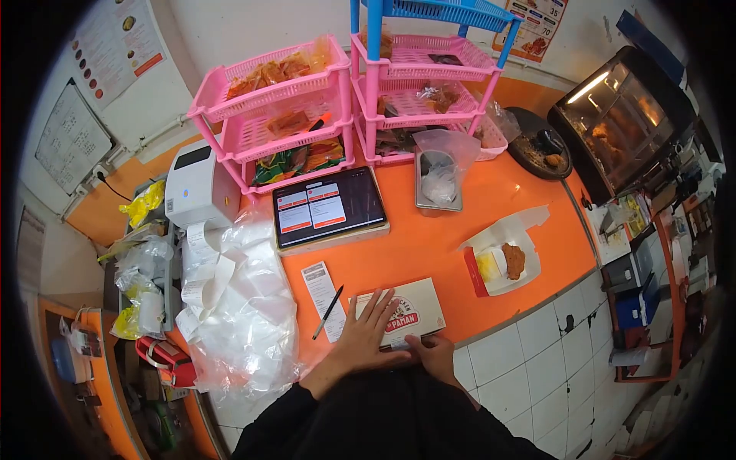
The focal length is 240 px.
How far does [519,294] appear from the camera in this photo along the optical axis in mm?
660

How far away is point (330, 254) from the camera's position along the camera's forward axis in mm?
531

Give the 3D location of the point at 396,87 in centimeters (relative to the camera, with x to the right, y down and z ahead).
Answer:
(6.4, -39.2, 55.3)

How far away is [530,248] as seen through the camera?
0.511 metres

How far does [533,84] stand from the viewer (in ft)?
2.433

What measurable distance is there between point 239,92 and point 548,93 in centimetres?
125.5

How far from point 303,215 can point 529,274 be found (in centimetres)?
60.4

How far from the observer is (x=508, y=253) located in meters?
0.517

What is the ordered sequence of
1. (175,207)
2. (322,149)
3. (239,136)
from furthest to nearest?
(322,149)
(239,136)
(175,207)

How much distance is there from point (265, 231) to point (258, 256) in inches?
2.51

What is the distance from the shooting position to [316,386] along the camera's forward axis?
32.4cm

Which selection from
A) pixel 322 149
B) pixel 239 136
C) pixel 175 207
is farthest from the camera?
pixel 322 149

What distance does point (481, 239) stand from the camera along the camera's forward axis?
536mm

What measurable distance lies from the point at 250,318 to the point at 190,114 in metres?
0.435

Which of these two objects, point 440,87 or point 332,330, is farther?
point 440,87

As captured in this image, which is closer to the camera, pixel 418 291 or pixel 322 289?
pixel 418 291

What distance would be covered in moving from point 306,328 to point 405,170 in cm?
47.3

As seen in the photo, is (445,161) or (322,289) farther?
(445,161)

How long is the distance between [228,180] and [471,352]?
1.458 m

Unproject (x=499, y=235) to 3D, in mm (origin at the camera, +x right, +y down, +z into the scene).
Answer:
(331, 12, 552)

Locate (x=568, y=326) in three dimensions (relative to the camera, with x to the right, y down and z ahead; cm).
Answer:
(157.6, 76.4, 127.7)

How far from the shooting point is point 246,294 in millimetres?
455

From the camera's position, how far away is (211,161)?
1.432 feet
